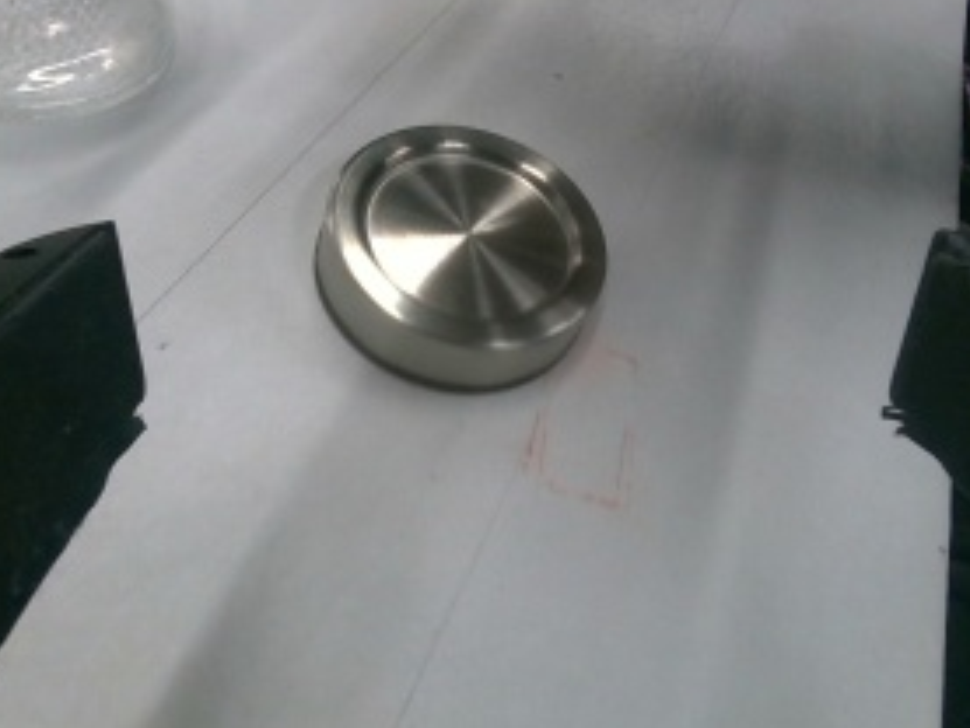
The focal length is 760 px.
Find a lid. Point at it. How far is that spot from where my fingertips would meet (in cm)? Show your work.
Where the fingertips would meet: pixel (503, 289), depth ≈ 10.8 cm
Lid: pixel (460, 253), depth ≈ 18.6 cm
Forward = object depth - fingertip depth = 18.6 - 10.8 = 7.8 cm
Right of the fingertips ≈ -0.7 cm
Down from the fingertips ≈ -1.2 cm
Distance = sqrt(forward^2 + right^2 + down^2) = sqrt(7.8^2 + (-0.7)^2 + (-1.2)^2) = 7.9 cm
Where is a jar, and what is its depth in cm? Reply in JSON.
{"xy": [15, 8], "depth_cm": 20.5}
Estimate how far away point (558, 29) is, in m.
0.282
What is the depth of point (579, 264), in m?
0.193
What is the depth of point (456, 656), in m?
0.150
